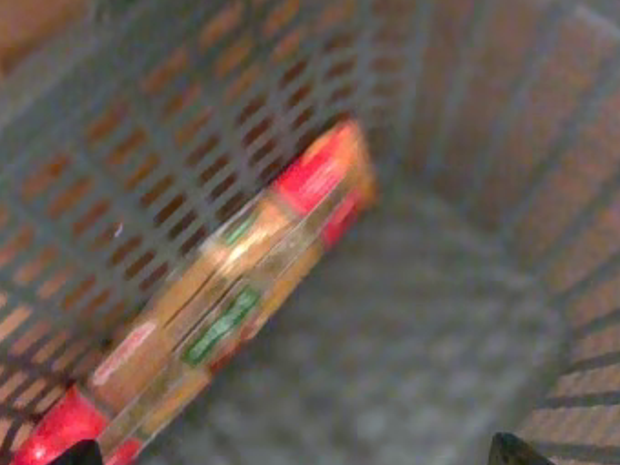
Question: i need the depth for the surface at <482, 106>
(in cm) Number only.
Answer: 35.1

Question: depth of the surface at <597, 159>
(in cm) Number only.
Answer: 31.0

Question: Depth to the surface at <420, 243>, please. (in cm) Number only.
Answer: 45.4

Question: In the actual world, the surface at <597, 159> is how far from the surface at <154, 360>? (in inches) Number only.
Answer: 11.3

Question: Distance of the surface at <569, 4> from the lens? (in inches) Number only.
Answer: 10.4

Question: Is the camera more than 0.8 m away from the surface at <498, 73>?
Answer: no

